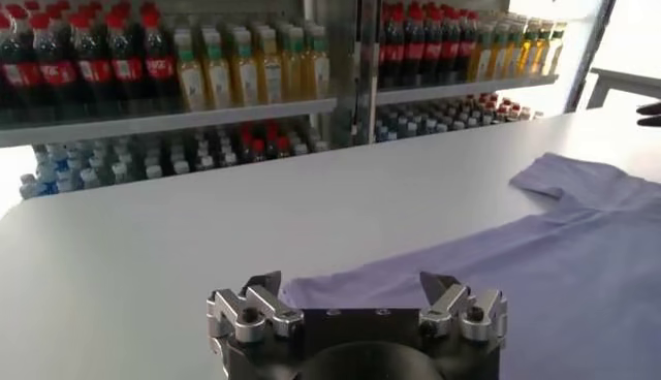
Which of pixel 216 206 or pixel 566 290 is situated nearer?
pixel 566 290

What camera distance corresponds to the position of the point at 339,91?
3.400 ft

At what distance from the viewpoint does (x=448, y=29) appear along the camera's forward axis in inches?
43.93

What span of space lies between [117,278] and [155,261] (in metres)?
0.03

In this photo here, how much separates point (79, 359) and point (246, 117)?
81.2 cm

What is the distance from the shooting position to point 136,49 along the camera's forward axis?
2.702 ft

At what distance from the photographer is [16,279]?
0.30 metres

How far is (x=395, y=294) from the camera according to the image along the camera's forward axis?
29.3 cm

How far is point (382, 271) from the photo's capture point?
0.32 metres

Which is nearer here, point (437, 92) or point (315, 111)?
point (315, 111)

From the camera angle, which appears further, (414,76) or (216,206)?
(414,76)

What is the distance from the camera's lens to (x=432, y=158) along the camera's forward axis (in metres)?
0.53

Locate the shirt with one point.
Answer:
(537, 258)

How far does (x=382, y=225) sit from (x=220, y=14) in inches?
40.75

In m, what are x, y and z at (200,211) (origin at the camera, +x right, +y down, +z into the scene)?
(-0.151, 0.018, 0.397)

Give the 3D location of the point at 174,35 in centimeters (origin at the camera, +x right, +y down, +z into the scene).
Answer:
(-39.3, -40.1, 84.9)

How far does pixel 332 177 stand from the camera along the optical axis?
47.3 centimetres

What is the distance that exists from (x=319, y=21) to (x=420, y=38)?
1.104ft
